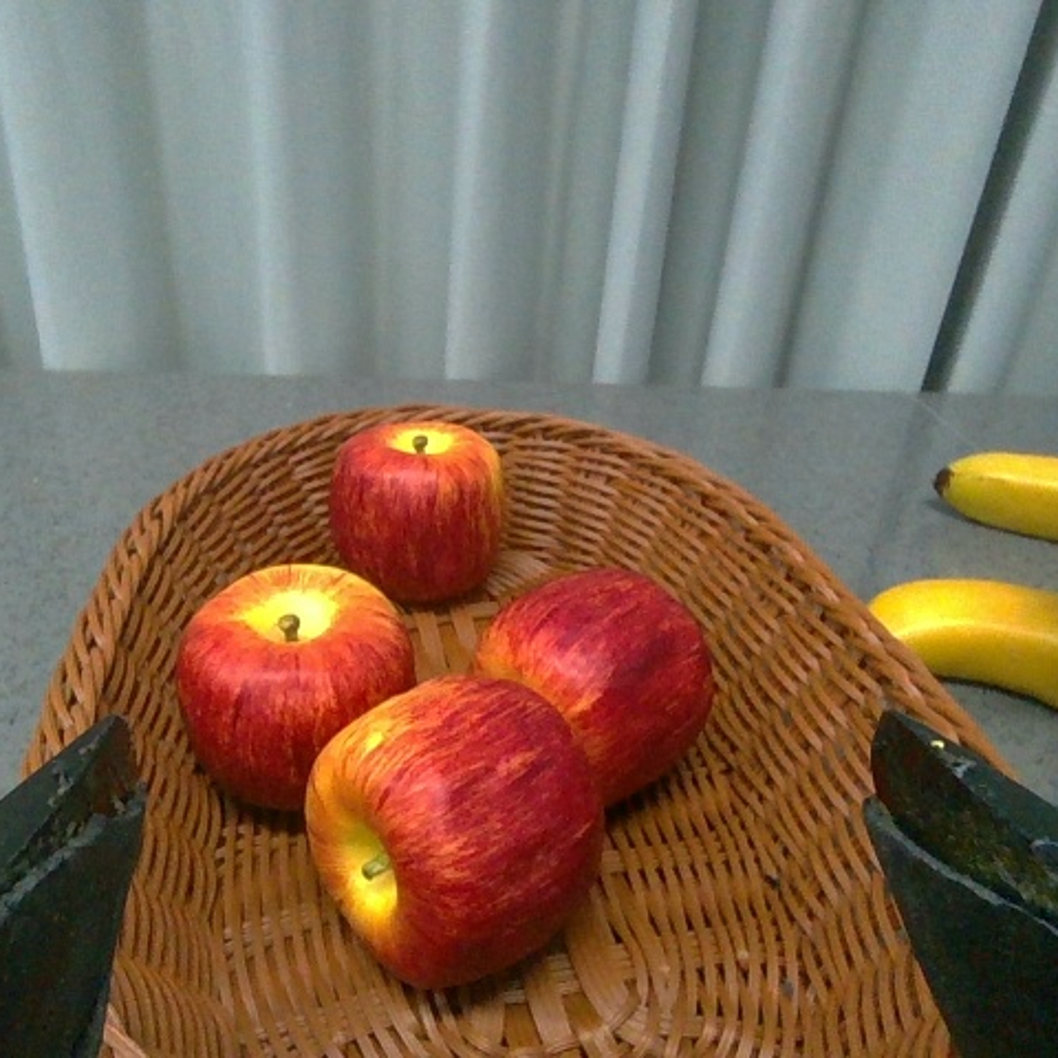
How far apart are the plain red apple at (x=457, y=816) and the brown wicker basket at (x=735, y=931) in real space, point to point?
9.9 centimetres.

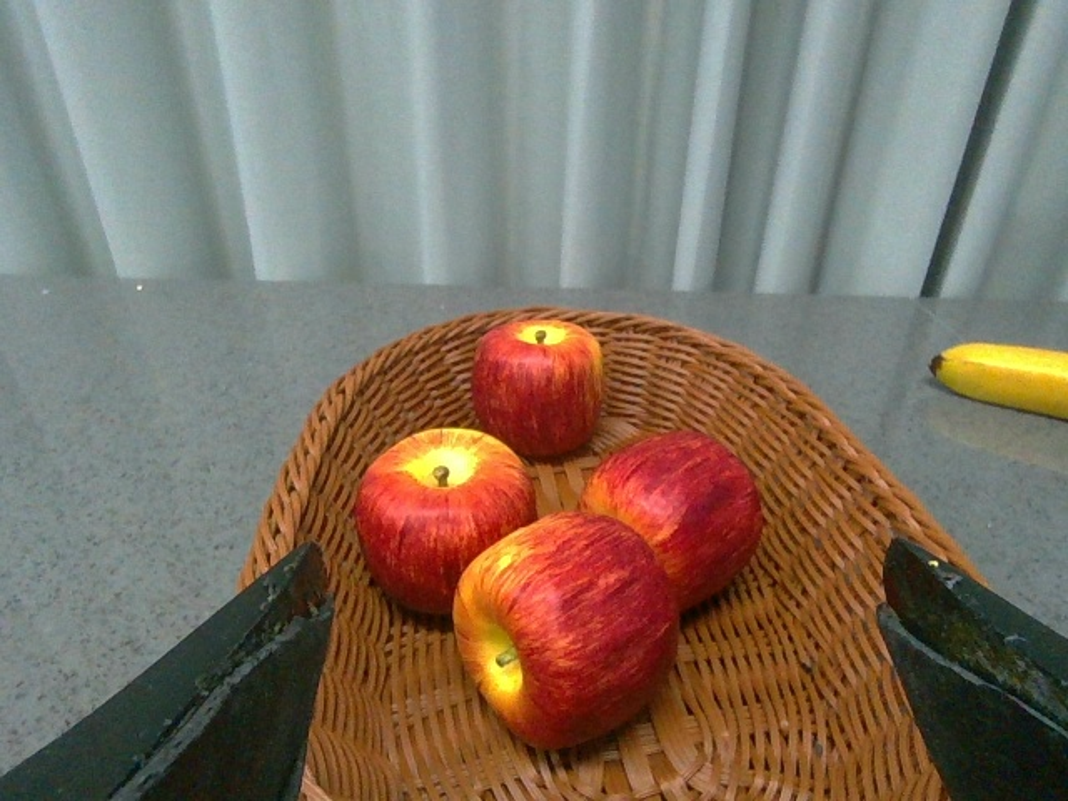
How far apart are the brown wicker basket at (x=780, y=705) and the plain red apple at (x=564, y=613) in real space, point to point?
10.1 centimetres.

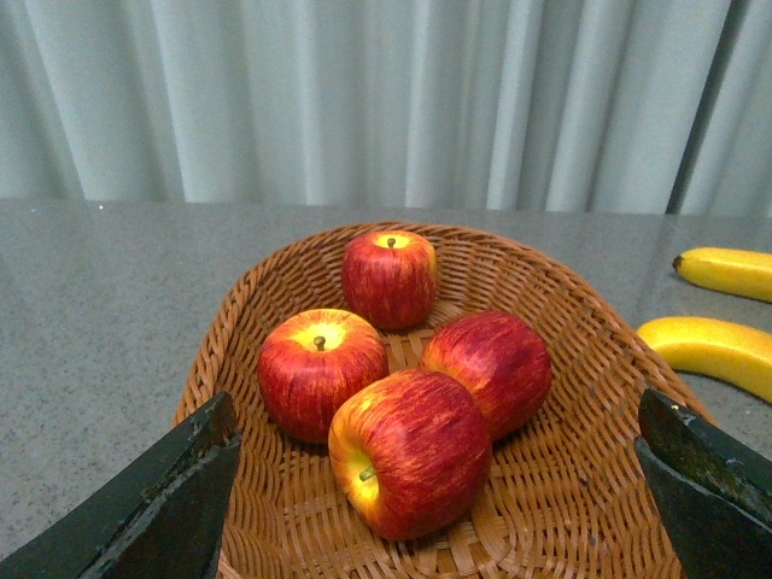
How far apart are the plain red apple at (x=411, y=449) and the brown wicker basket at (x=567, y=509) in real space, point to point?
10.0 centimetres.

